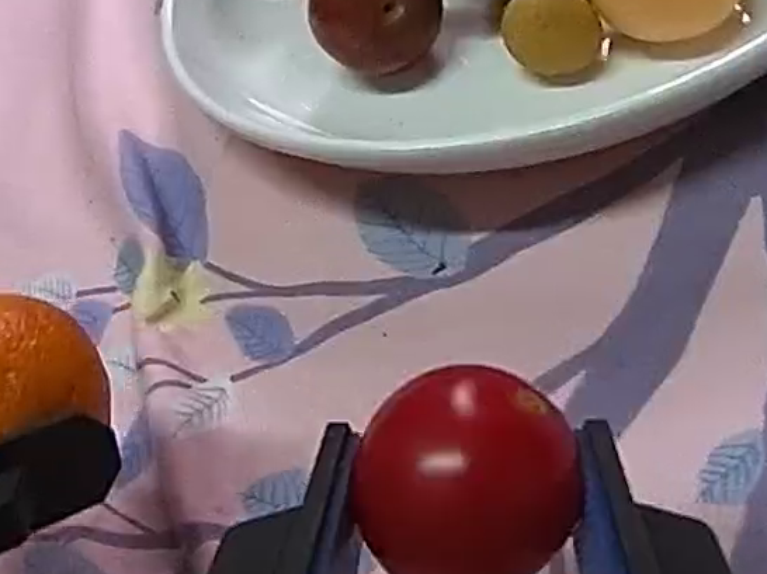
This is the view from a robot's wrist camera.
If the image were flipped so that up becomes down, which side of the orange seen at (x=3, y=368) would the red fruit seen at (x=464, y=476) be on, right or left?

Right

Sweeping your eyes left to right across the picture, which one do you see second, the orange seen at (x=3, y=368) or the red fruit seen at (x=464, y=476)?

The red fruit

